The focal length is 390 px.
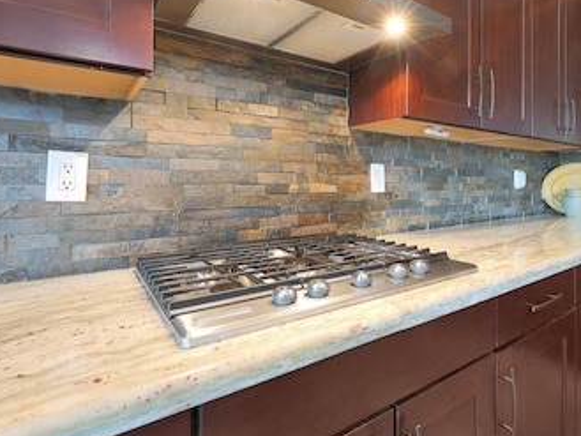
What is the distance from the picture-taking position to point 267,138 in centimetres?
126

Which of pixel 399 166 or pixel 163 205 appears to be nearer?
pixel 163 205

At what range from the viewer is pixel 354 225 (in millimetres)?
1475

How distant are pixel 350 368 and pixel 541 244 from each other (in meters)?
1.04

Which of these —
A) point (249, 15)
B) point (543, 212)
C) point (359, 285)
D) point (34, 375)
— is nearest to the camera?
point (34, 375)

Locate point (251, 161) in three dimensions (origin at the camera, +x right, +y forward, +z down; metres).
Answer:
(-0.11, 1.23, -0.19)

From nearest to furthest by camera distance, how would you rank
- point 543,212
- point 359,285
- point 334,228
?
point 359,285, point 334,228, point 543,212

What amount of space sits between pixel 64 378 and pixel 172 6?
833mm

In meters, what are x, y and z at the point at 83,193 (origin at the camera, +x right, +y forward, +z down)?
(-0.49, 1.00, -0.07)

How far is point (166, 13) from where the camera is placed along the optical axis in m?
0.98

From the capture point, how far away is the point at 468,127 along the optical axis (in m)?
1.35

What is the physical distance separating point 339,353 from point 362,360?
0.06m

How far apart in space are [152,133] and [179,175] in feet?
0.44

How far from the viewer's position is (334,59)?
128 centimetres

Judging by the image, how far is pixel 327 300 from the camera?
70 cm

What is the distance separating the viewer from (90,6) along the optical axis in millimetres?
696

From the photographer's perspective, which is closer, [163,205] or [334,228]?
[163,205]

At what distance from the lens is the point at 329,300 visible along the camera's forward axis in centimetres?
70

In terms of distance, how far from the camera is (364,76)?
4.31 ft

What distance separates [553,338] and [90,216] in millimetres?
1362

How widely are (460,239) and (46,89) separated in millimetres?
1396

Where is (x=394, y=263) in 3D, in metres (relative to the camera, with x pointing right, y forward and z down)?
(0.26, 0.91, 0.10)

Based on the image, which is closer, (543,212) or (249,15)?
(249,15)
